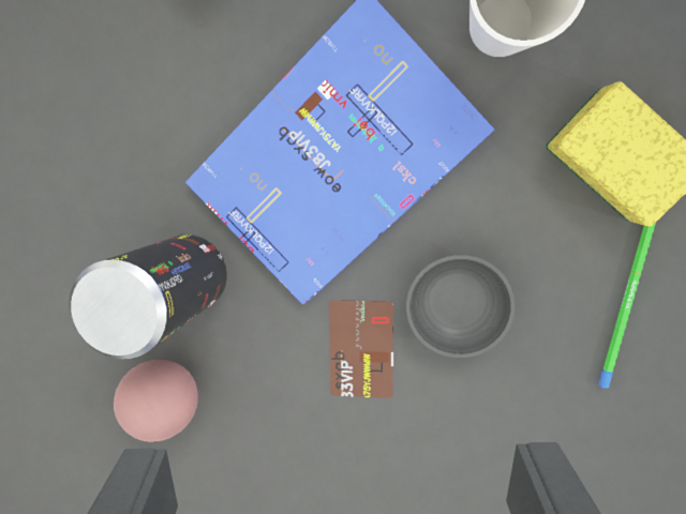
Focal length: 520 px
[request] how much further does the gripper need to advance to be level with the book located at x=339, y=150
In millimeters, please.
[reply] 300 millimeters
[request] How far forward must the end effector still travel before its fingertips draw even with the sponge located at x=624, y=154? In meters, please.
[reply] 0.248 meters
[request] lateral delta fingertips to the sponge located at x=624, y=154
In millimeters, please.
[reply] right by 195 millimeters
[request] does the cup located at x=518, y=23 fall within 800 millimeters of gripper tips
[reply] yes
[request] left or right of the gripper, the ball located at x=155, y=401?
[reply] left
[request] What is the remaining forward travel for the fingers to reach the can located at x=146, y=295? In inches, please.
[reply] 7.2 inches
